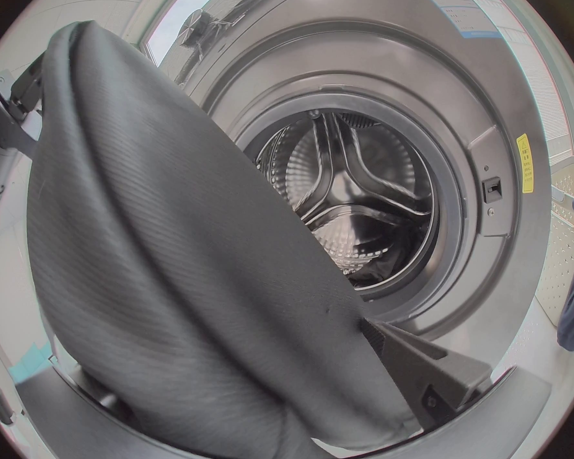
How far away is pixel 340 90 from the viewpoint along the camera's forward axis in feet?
0.387

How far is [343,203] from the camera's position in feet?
1.452

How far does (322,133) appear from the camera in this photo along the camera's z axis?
396 mm

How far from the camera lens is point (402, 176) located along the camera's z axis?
0.361 metres

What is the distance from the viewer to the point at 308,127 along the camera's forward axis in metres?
0.419

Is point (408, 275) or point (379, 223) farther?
point (379, 223)

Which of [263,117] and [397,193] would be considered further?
[397,193]

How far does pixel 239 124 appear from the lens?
0.575ft

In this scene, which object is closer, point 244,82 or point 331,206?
point 244,82

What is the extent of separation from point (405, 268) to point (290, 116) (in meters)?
0.265

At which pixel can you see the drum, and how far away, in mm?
(350, 181), 404 mm

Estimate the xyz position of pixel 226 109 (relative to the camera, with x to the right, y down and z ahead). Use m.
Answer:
(-0.072, -0.149, 0.172)

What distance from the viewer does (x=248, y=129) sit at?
0.169 meters

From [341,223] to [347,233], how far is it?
37mm

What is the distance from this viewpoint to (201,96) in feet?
0.540

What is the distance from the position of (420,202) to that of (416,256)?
23.5cm

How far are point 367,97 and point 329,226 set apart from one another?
41.8 centimetres

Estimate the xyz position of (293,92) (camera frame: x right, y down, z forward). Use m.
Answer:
(0.007, -0.132, 0.135)
